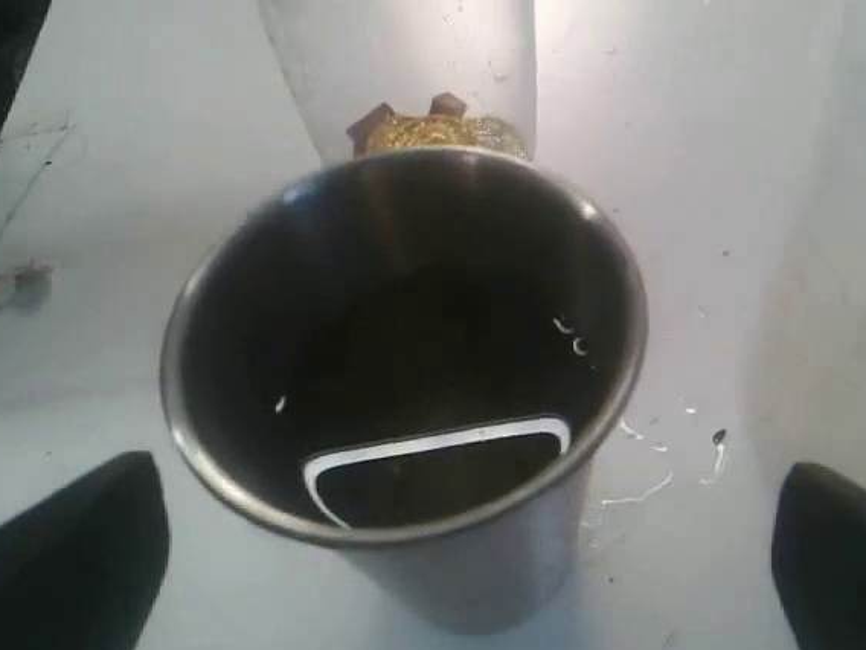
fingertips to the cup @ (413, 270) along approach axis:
8.0 cm
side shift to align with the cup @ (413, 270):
Left: 1.3 cm
